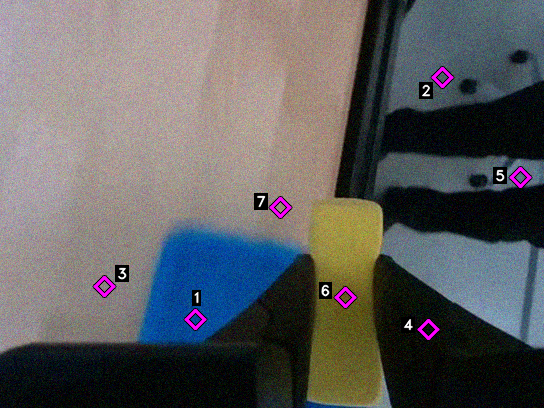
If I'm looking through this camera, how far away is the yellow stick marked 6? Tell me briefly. 9.8 centimeters, roughly.
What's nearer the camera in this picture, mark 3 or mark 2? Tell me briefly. mark 3
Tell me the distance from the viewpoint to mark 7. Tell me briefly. About 22.8 centimeters.
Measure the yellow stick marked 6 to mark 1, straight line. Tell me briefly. 12.9 centimeters or so.
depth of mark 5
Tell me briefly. Roughly 147.3 centimeters.
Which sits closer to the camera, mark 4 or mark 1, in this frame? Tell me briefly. Mark 4, it seems.
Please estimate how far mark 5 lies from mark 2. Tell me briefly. I'd say 56.0 centimeters.
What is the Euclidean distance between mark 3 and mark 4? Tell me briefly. About 16.9 centimeters.
